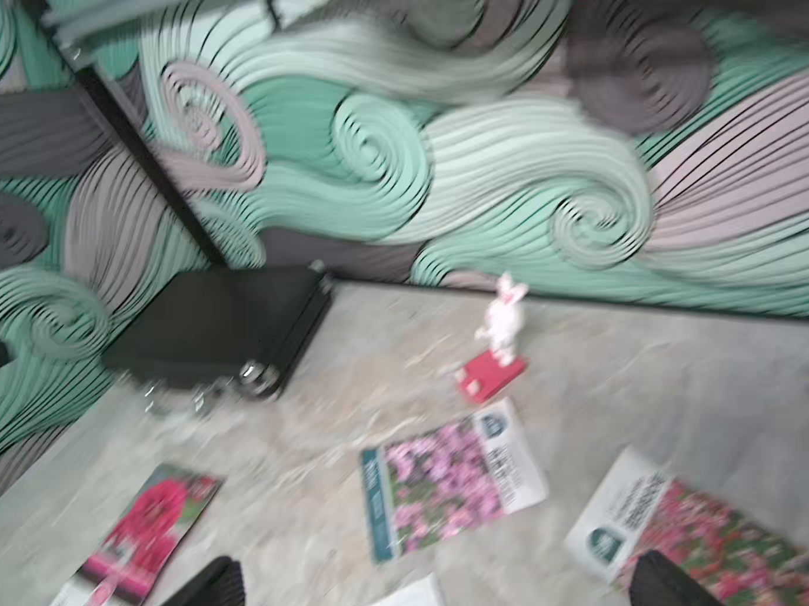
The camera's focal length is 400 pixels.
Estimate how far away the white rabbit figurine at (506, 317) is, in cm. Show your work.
True size: about 8.0 cm
Edge pixels: (492, 353), (521, 283)
Size in pixels = sqrt((521 - 492)^2 + (353 - 283)^2) = 76 px
Depth = focal length * true size / size in pixels = 400 * 8.0 / 76 = 42.1 cm
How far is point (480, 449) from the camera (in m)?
0.414
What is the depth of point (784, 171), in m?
0.363
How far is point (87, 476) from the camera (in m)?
0.513
